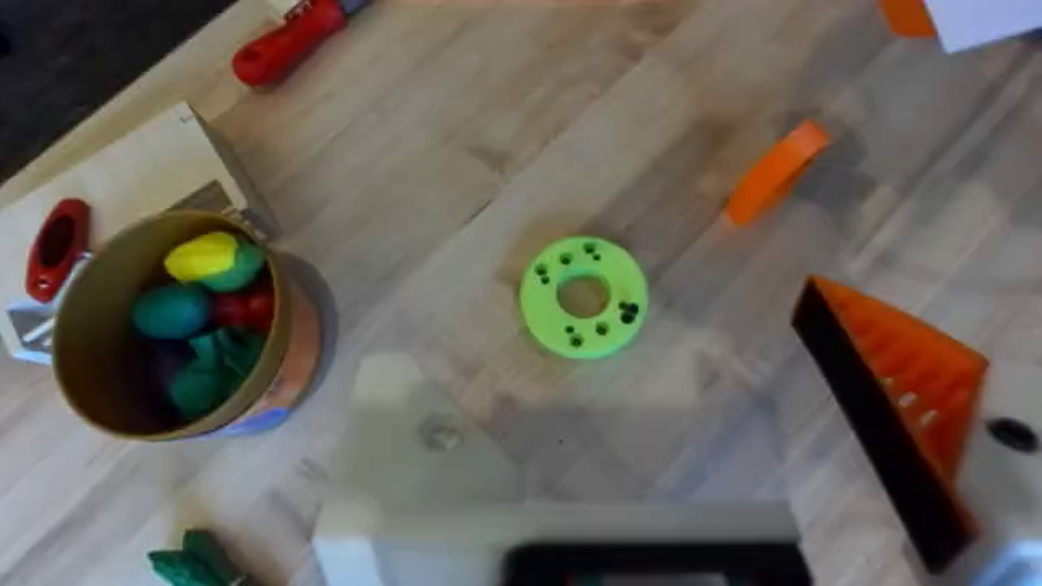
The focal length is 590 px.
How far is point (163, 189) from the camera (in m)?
0.447
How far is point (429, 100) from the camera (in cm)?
53.0
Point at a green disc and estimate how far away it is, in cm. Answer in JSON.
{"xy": [577, 258], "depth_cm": 44.3}
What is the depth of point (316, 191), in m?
0.500
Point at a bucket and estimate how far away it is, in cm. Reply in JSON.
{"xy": [103, 365], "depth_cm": 37.5}
